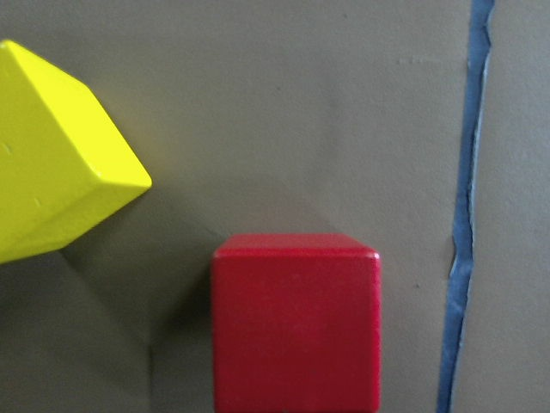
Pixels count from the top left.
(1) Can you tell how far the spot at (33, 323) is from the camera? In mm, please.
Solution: 165
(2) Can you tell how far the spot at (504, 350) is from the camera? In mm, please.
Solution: 167
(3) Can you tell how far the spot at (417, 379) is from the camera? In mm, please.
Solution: 167
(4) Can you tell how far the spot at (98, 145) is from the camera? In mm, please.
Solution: 130
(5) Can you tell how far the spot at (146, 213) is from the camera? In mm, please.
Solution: 164
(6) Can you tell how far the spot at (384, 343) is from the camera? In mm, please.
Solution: 167
